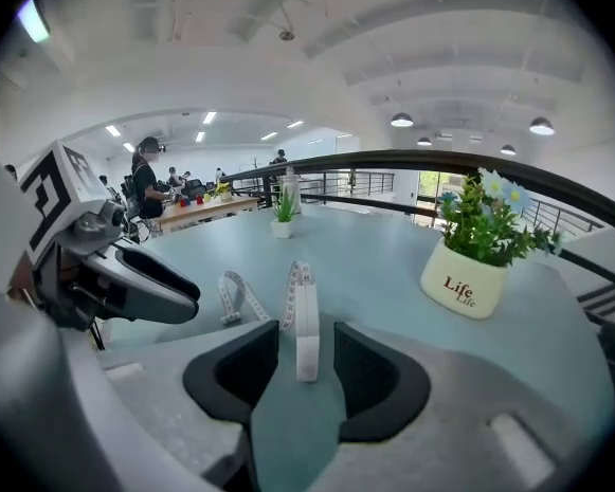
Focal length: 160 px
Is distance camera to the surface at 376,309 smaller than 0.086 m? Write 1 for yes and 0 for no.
0

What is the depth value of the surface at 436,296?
0.192 m

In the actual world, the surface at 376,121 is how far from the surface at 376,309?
5.894 m

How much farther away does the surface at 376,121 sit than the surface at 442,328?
3.889 m

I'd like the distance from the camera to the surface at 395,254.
0.328 m

